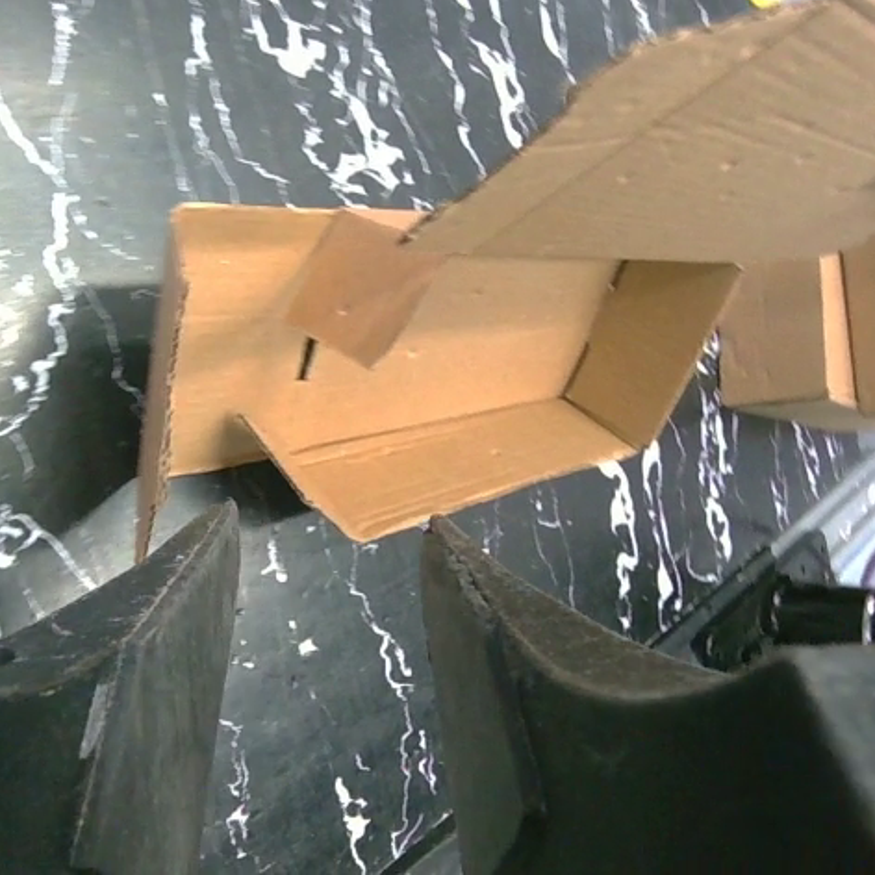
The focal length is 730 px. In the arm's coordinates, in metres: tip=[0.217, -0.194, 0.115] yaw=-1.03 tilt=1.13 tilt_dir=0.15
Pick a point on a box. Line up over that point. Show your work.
Box: pixel (453, 356)
Going straight down, the gripper lands at: (127, 523)
Gap right in the image: about 0.123 m
Gap up in the image: about 0.066 m
Image right, in the arm's axes = (cos(yaw), sin(yaw)) = (cos(-1.03), sin(-1.03)) = (0.515, -0.857)
Image up, in the arm's axes = (-sin(yaw), cos(yaw)) = (0.857, 0.515)
Move = gap right * image right + gap up * image up = 0.123 * (0.515, -0.857) + 0.066 * (0.857, 0.515) = (0.120, -0.071) m
Target = tip + move = (0.217, -0.194) + (0.120, -0.071) = (0.337, -0.265) m
Distance to move = sqrt(0.120^2 + (-0.071)^2) = 0.139 m
Lined up already (within 0.02 m)? 0.139 >= 0.02, so no
